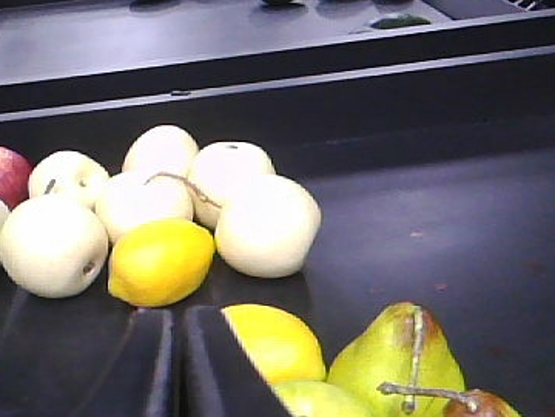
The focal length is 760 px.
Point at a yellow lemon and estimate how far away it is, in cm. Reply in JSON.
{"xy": [162, 263], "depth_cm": 57.1}
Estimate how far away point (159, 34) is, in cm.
128.9
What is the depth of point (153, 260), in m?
0.570
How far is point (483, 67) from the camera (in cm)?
80.3
